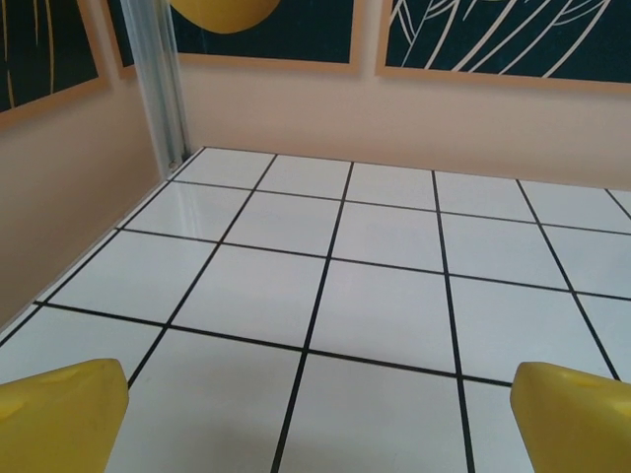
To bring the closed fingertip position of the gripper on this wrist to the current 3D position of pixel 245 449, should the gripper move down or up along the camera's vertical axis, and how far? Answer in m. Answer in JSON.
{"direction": "down", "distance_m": 0.078}

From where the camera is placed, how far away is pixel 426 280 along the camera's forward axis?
0.318m

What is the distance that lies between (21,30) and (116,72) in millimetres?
117

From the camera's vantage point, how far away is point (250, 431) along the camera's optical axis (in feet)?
0.700

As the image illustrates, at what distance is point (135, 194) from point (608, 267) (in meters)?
0.497

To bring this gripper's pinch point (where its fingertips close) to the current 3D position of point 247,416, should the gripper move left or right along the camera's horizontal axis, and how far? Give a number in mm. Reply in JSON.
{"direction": "left", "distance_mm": 39}

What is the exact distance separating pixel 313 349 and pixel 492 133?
361 mm

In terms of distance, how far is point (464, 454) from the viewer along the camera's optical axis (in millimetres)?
206

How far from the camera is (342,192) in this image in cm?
43.4

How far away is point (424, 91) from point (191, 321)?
36.6 centimetres

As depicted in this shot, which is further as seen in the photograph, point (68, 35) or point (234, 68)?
point (234, 68)

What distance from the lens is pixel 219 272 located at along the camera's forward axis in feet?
1.051

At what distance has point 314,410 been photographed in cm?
22.5

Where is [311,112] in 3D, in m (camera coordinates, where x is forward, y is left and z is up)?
(0.495, 0.003, 0.160)

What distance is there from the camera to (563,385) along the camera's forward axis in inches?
3.05

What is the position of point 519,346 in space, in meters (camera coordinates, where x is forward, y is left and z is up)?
(0.266, -0.141, -0.074)

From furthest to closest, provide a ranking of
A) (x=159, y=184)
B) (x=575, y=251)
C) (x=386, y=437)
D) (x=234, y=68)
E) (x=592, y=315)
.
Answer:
1. (x=234, y=68)
2. (x=159, y=184)
3. (x=575, y=251)
4. (x=592, y=315)
5. (x=386, y=437)

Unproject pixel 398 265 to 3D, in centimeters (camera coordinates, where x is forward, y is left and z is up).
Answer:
(33.3, -7.3, -2.3)

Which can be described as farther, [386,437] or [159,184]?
[159,184]

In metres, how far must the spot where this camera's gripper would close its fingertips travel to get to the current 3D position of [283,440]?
0.140

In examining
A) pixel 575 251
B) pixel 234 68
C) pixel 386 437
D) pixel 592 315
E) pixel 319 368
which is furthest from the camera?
pixel 234 68

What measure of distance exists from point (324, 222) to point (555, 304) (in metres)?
0.207

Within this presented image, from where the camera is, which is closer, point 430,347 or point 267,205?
point 430,347

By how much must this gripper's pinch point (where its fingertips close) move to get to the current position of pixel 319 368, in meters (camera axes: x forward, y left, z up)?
(0.154, -0.003, -0.048)

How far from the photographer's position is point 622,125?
1.438ft

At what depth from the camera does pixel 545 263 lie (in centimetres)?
34.0

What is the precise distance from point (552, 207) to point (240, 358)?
0.365 meters
